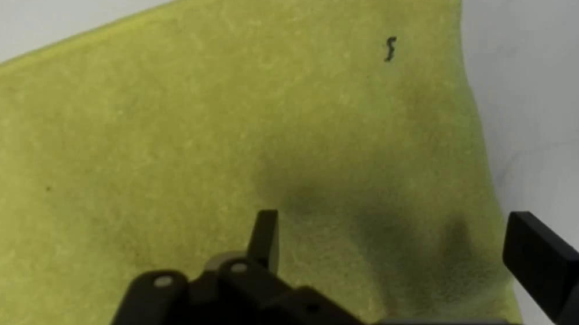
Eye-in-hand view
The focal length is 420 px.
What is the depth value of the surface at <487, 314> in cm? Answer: roughly 20.3cm
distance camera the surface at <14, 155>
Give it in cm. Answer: roughly 17.7cm
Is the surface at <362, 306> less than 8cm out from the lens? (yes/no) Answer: no
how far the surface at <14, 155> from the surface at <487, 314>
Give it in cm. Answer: roughly 22.3cm
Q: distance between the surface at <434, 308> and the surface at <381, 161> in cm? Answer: roughly 7.8cm
